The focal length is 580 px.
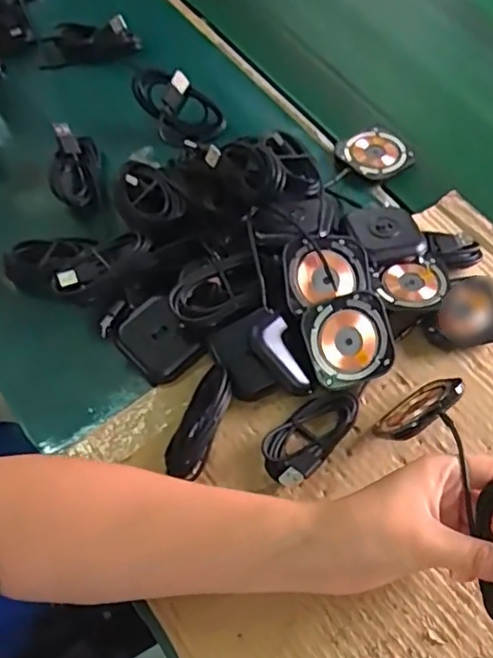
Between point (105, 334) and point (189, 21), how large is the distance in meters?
0.377

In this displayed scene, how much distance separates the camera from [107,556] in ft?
1.099

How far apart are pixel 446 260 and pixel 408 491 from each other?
229mm

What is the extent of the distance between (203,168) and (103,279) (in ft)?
0.386

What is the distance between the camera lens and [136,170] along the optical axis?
0.524 m

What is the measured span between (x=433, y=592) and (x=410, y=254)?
247 millimetres

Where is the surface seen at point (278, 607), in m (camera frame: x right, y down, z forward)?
(0.019, 0.174, 0.339)

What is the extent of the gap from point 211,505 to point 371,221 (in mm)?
248

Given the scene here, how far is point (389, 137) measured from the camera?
0.545m

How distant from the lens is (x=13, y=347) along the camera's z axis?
0.487 m

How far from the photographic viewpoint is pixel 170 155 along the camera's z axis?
0.576 meters

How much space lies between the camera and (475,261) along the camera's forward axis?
45.2 centimetres

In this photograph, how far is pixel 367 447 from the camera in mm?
389

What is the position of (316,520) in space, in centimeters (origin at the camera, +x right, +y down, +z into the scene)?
(3.7, 10.2, 29.3)

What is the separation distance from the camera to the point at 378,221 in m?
0.455

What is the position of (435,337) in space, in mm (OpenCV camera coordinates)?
(140, 7, 417)

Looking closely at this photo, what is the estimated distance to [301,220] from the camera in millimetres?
452

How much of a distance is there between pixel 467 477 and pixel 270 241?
0.750 ft
